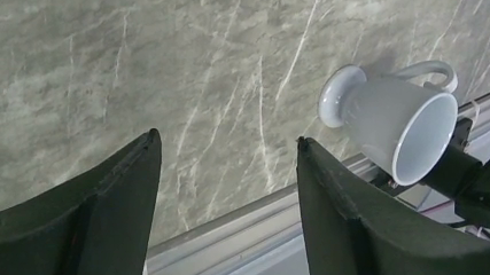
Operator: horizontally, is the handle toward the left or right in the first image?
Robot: Right.
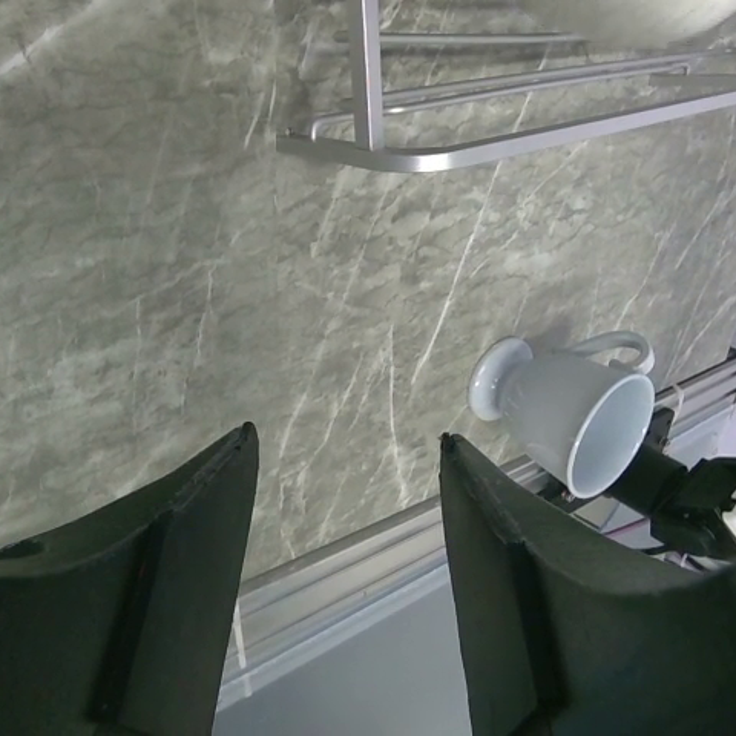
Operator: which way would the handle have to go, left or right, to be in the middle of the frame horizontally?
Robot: Left.
